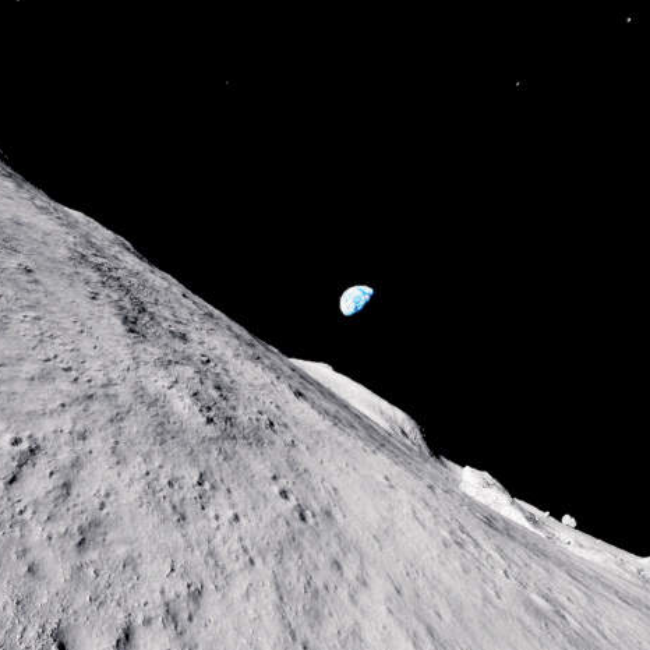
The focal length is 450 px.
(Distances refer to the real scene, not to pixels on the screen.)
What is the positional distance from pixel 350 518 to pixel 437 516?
9579mm

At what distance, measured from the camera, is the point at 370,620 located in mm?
12137

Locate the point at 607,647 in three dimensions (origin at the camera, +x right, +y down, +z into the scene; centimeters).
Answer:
(1127, 1300, 1921)

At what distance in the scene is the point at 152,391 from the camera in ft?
58.7

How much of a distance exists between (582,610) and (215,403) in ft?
65.2

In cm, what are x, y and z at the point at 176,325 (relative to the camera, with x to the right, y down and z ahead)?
(-1195, 8, 3480)

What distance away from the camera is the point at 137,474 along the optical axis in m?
11.9

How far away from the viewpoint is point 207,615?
29.4 ft

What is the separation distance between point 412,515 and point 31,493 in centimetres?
1840

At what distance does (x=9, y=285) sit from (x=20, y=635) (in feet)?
54.1

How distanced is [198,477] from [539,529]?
206 ft

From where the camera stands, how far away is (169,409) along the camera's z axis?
17218 millimetres

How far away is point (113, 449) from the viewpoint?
1226 cm

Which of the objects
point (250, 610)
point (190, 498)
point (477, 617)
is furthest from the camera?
point (477, 617)

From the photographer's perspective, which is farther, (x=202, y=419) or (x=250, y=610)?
(x=202, y=419)

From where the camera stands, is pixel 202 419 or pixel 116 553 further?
pixel 202 419

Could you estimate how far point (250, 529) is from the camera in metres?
12.8

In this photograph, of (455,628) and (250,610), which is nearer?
(250,610)

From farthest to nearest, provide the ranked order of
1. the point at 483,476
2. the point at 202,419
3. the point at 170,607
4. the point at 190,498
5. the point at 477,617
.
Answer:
the point at 483,476 → the point at 202,419 → the point at 477,617 → the point at 190,498 → the point at 170,607

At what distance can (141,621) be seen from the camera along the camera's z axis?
7921 millimetres

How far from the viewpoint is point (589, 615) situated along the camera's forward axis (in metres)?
22.0

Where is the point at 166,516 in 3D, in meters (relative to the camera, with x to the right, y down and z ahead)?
(-3.99, 4.80, 11.00)

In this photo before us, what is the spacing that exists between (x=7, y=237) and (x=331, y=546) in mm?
25434
